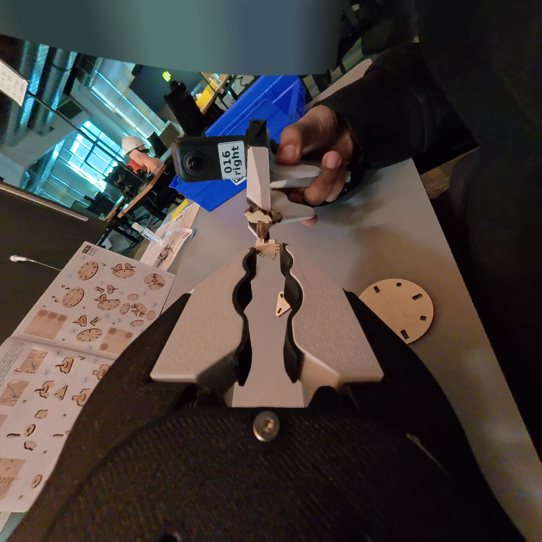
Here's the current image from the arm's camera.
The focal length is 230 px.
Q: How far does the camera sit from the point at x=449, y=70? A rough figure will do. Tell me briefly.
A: Looks like 0.14 meters.
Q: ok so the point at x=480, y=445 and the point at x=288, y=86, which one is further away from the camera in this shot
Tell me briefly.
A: I think the point at x=288, y=86.
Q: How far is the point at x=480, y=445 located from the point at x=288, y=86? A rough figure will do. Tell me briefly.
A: About 0.61 meters apart.
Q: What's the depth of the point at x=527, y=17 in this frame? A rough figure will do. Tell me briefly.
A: Estimated at 0.09 meters.
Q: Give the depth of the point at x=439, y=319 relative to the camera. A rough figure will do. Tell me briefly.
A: Looks like 0.15 meters.
